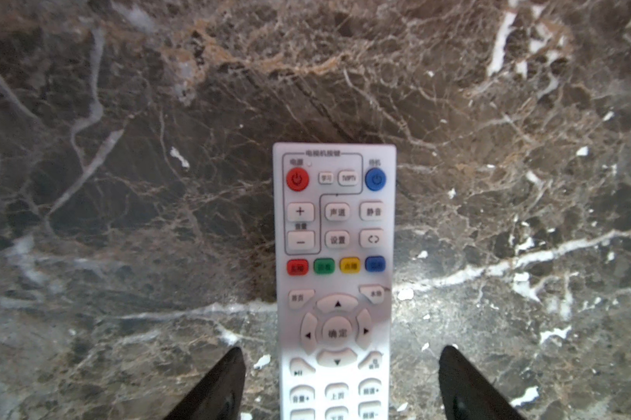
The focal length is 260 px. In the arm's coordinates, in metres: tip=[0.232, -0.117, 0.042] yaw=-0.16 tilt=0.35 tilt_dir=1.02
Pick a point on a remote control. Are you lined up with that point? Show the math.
Remote control: at (333, 182)
Spot straight below the gripper: (332, 339)
Offset right in the image ≈ 0.000 m
Offset up in the image ≈ 0.060 m
Image right, in the arm's axes = (cos(yaw), sin(yaw)) = (cos(-0.16), sin(-0.16)) = (0.987, -0.159)
Image up, in the arm's axes = (-sin(yaw), cos(yaw)) = (0.159, 0.987)
Move = offset right × image right + offset up × image up = 0.000 × (0.987, -0.159) + 0.060 × (0.159, 0.987) = (0.010, 0.059) m
Target = tip + move = (0.232, -0.117) + (0.010, 0.059) = (0.242, -0.058) m
Distance to move = √(0.010² + 0.059²) = 0.060 m
Lined up (within 0.02 m)? 0.060 ≥ 0.02, so no
